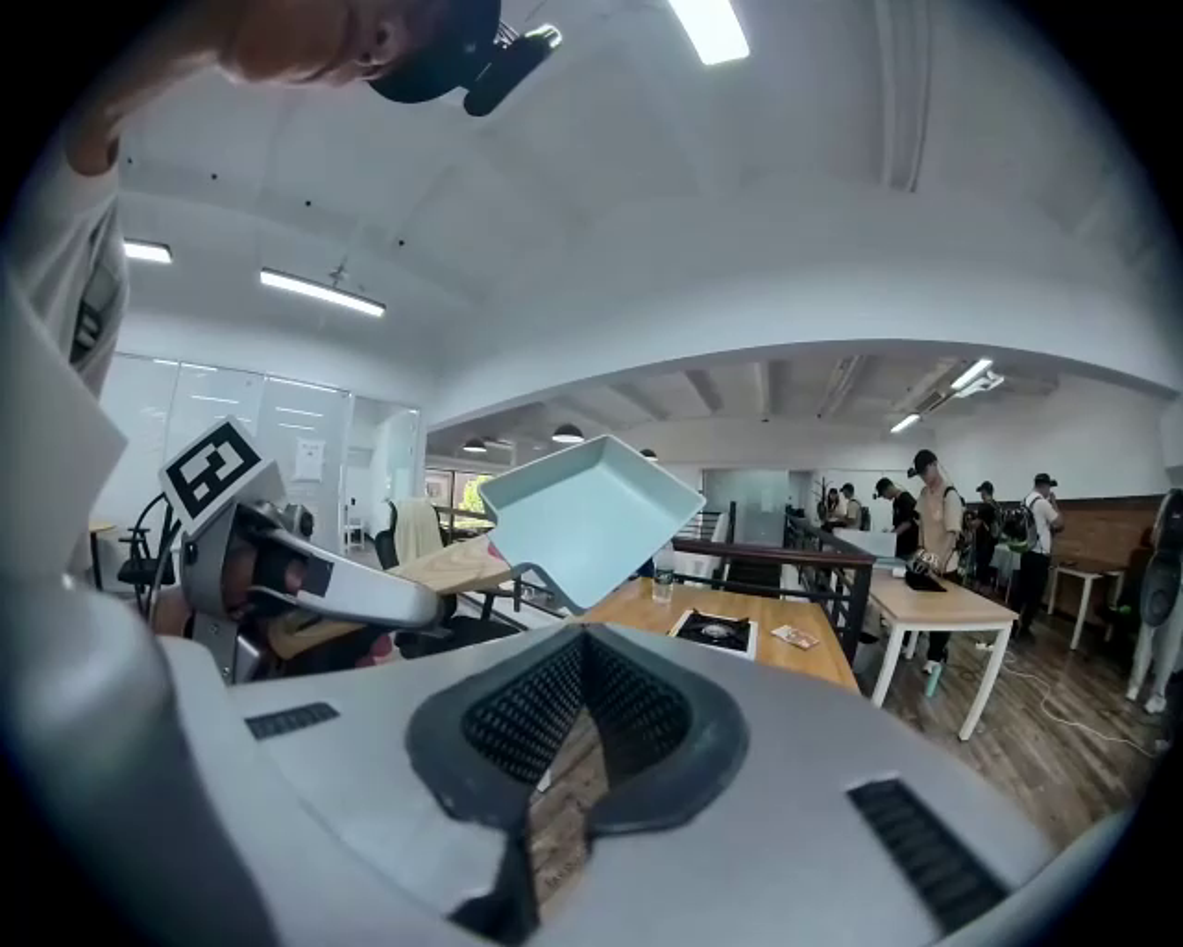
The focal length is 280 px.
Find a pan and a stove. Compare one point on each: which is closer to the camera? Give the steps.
Pan: pixel (588, 507), depth ~ 31.1 cm
Stove: pixel (716, 631), depth ~ 75.0 cm
Comparison: 31.1 < 75.0
Answer: pan
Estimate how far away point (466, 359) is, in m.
3.15
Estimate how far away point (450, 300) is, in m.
2.91
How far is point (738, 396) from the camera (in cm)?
545.1
